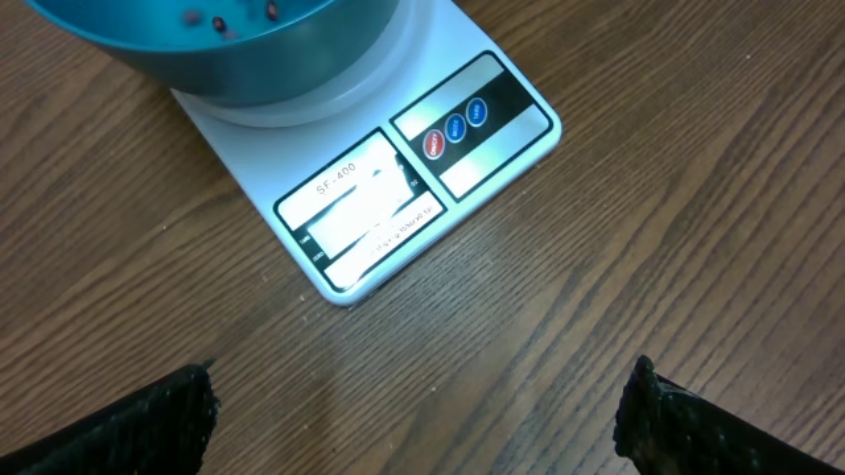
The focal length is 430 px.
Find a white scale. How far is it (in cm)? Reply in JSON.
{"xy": [365, 177], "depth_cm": 21.4}
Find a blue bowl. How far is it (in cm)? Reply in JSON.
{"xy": [285, 44], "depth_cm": 14.9}
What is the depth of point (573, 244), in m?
0.222
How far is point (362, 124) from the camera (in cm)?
21.9
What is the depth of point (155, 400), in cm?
7.6
